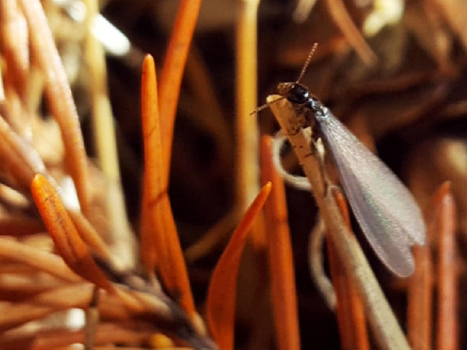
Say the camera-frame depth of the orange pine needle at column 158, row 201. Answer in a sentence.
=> Its depth is about 4 centimeters.
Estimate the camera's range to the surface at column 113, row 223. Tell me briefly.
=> Roughly 5 centimeters.
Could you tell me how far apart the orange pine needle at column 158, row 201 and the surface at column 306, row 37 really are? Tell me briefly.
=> Somewhere around 2 centimeters.
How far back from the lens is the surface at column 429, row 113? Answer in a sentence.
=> The depth is 6 centimeters.
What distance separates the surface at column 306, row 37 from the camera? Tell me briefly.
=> Around 6 centimeters.
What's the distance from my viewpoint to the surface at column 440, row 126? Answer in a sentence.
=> The surface at column 440, row 126 sits about 6 centimeters away.
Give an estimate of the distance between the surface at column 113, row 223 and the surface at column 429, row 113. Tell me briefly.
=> 2 centimeters
